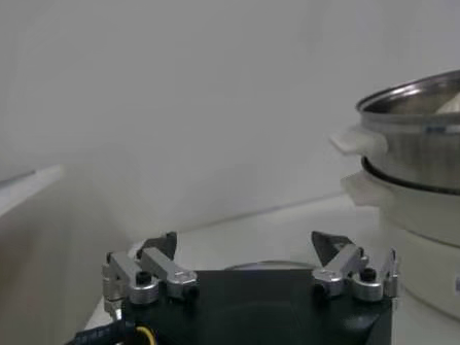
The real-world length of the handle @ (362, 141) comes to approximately 6 cm.
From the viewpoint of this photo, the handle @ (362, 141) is 36 cm away.
